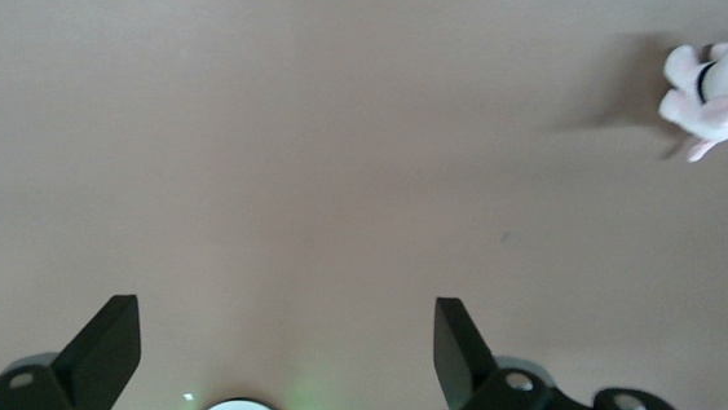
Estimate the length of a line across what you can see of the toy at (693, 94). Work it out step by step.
Physical span ≈ 14.1 cm
Edge pixels: (693, 49), (693, 161)
Apparent span = 161 - 49 = 112 px
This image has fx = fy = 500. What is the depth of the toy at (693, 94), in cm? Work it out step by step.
Depth = focal length * physical span / apparent span = 500 * 14.1 / 112 = 62.9 cm
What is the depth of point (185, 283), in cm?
70.4
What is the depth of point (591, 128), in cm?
64.9
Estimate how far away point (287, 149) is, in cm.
66.2
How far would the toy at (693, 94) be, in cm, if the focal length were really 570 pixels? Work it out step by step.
Depth = focal length * physical span / apparent span = 570 * 14.1 / 112 = 71.8 cm
